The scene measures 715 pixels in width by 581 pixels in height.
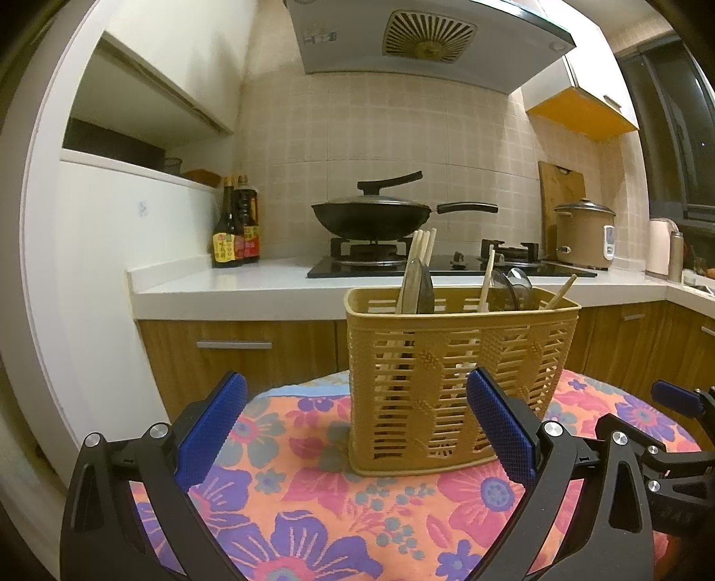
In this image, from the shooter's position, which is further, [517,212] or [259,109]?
[517,212]

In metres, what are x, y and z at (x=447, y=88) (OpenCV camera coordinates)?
(0.371, -0.865, 0.852)

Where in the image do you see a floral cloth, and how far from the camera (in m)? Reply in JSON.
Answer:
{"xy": [313, 514], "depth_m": 0.154}

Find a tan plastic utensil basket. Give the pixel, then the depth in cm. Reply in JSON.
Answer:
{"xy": [456, 380], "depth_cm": 17.1}

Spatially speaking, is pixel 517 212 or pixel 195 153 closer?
pixel 195 153

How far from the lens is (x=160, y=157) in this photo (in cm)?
80.7

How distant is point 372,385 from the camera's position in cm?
17.4

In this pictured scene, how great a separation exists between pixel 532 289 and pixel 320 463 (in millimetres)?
254

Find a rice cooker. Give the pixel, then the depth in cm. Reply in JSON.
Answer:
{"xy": [583, 233], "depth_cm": 71.0}

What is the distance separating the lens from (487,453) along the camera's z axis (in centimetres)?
19.5

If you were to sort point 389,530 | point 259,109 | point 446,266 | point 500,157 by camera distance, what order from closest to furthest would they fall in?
point 389,530, point 446,266, point 259,109, point 500,157

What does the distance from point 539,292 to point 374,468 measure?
21.9 cm

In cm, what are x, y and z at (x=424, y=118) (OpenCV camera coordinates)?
(26.2, -69.7, 88.6)

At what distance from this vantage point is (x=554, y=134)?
0.89 m

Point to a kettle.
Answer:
(659, 246)

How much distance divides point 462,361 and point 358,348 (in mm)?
69

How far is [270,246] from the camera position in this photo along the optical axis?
0.97 m

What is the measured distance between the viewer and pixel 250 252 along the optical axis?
811 mm

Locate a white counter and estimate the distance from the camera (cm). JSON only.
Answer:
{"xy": [224, 286], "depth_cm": 43.5}

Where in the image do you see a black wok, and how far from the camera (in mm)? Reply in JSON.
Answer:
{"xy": [371, 219], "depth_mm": 607}

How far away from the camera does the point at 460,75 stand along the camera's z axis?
0.80 metres

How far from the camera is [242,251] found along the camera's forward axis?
0.76 meters

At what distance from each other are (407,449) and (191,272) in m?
0.67
